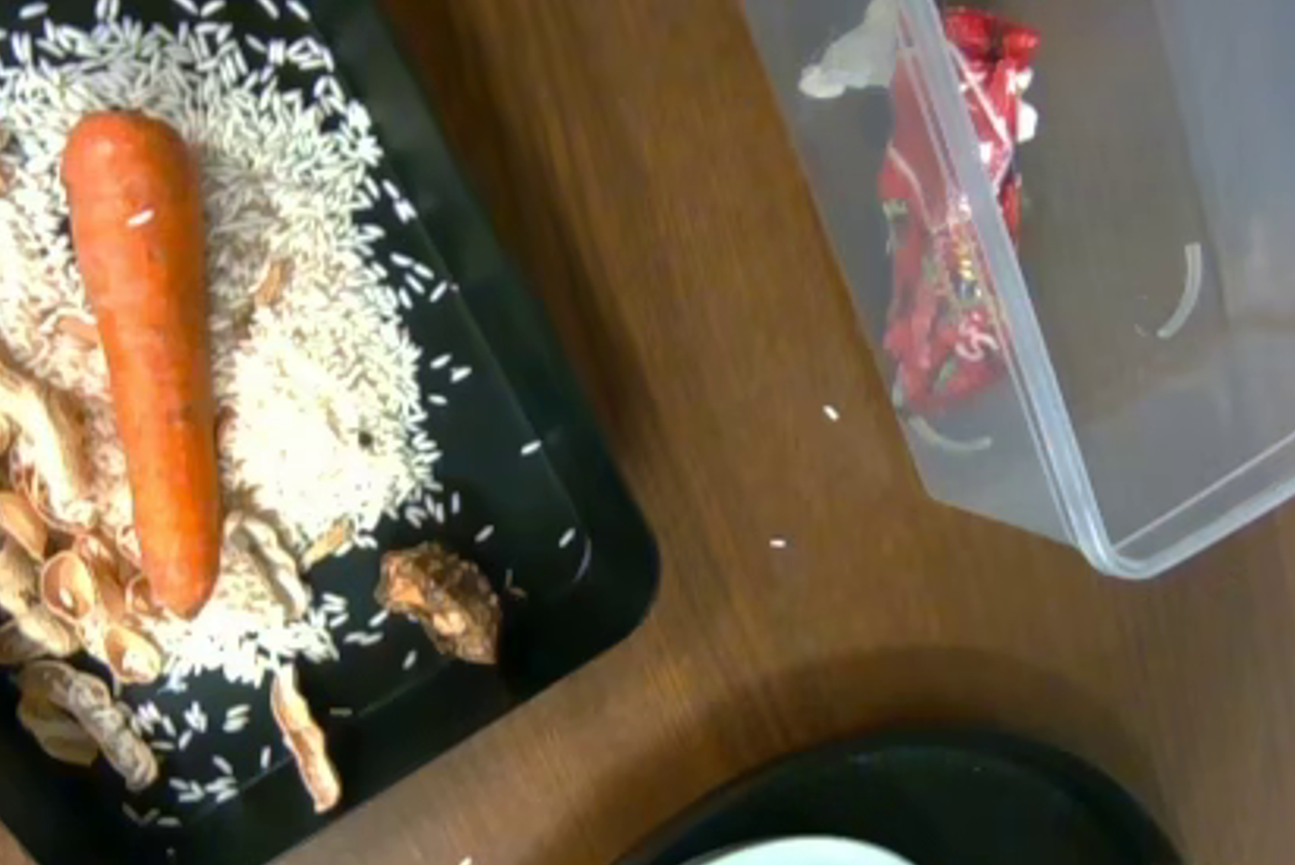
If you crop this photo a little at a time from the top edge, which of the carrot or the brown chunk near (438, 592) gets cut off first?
The carrot

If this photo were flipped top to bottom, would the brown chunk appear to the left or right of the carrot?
Right

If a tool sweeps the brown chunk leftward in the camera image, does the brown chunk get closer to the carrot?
Yes

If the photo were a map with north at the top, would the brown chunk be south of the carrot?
Yes

